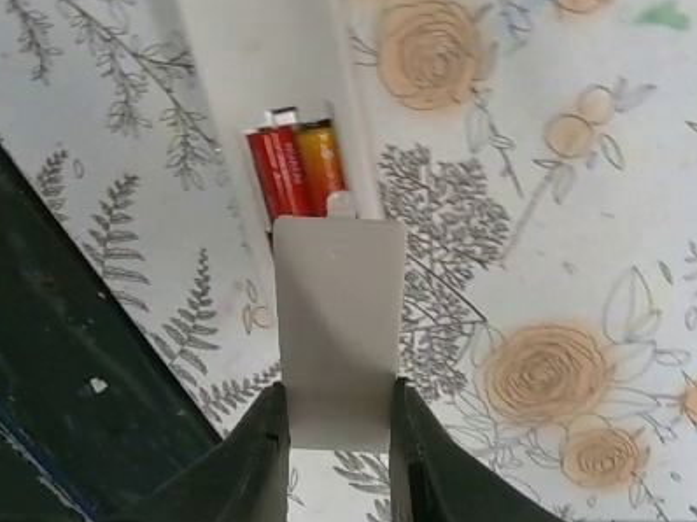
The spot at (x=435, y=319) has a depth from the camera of 21.0 cm.
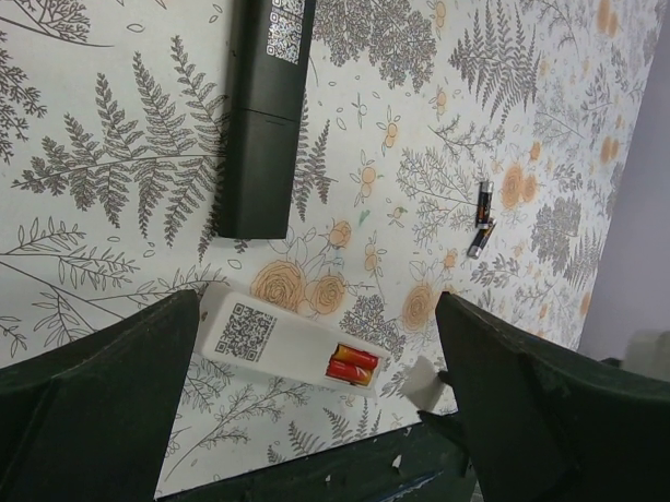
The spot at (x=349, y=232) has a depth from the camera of 28.1 cm.
